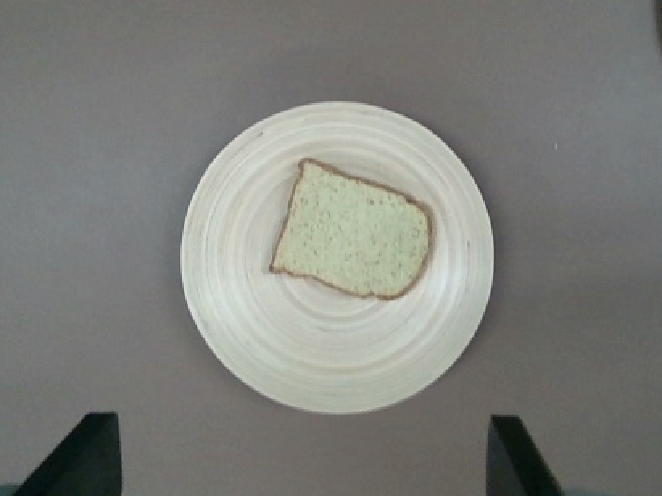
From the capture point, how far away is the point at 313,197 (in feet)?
1.999

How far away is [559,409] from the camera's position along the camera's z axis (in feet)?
2.110

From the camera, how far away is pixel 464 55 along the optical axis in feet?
2.030

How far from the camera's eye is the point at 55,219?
0.646 meters

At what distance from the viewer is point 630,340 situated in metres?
0.634

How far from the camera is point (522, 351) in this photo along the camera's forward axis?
64.1cm

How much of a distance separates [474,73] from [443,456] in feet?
1.294

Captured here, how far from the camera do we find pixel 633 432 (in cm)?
64.1

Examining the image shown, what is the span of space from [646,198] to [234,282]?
0.425 meters

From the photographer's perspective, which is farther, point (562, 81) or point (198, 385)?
point (198, 385)

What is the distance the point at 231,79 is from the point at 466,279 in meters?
0.310

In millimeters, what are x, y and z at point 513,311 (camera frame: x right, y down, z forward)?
(186, 65, 639)

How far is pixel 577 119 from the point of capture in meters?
0.619

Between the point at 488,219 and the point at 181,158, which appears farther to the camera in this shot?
the point at 181,158

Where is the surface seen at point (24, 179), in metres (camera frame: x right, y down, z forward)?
(-0.315, -0.071, 0.643)

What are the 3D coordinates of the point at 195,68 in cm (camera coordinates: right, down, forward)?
(-13.8, -18.3, 62.9)

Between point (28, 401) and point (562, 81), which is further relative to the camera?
point (28, 401)

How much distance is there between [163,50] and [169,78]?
0.093 feet

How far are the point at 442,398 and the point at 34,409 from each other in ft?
1.391

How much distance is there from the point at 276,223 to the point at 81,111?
23.1 cm

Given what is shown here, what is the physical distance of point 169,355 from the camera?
65.5 centimetres
